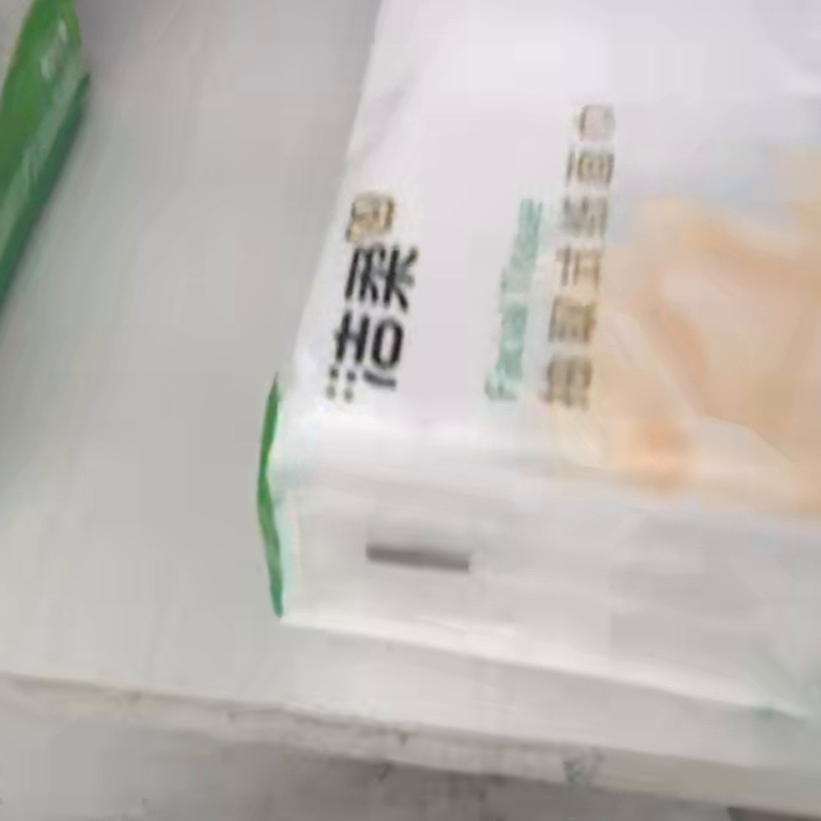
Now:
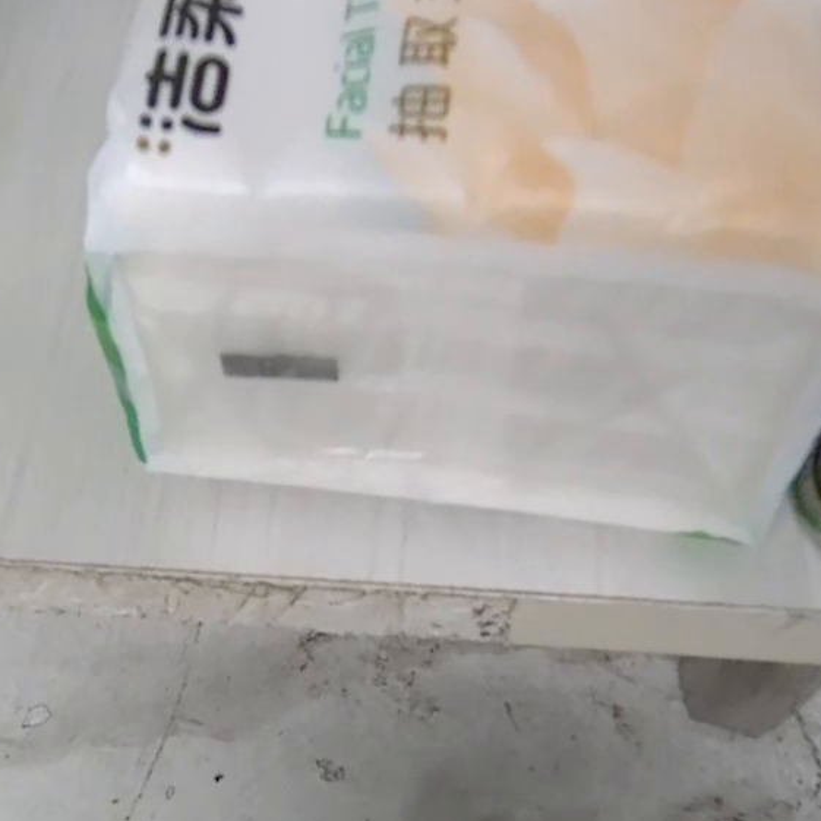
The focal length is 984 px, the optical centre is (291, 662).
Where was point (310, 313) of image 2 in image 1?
[453, 524]
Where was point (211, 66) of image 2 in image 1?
[388, 328]
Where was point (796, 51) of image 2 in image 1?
out of view
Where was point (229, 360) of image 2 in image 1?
[373, 550]
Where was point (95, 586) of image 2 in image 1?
[228, 719]
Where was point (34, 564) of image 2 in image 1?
[176, 698]
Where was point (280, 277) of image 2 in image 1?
[433, 498]
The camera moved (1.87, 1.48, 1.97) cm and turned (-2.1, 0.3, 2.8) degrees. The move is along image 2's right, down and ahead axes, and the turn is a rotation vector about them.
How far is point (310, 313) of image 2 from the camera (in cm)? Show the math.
Match in image 1: (453, 524)
Lens distortion: small, but non-square pixels can throw off triangulation
Depth by eye ~ 11.8 cm
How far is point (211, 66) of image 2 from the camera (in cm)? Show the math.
Match in image 1: (388, 328)
Lens distortion: small, but non-square pixels can throw off triangulation
Depth by eye ~ 10.9 cm
